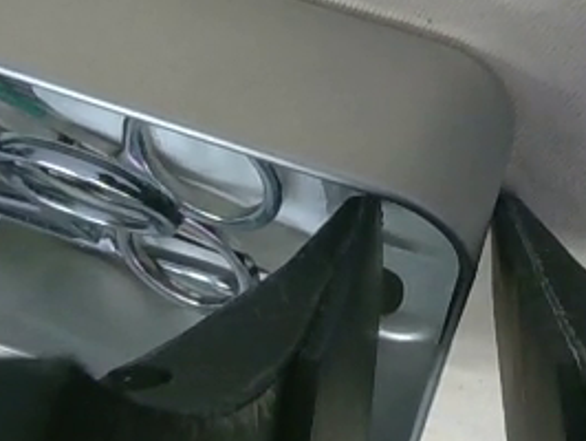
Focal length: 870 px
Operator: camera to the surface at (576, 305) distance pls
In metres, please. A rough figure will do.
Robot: I'd say 0.09 metres.
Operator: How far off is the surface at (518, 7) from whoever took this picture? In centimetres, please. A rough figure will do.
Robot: 11 centimetres or so.
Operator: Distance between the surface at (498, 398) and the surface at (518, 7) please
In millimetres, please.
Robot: roughly 107 millimetres
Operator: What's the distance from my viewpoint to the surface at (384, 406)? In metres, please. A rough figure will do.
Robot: Roughly 0.17 metres.
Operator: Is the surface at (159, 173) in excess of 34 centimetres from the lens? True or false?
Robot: False.
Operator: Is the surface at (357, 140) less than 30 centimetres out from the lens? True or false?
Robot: True.
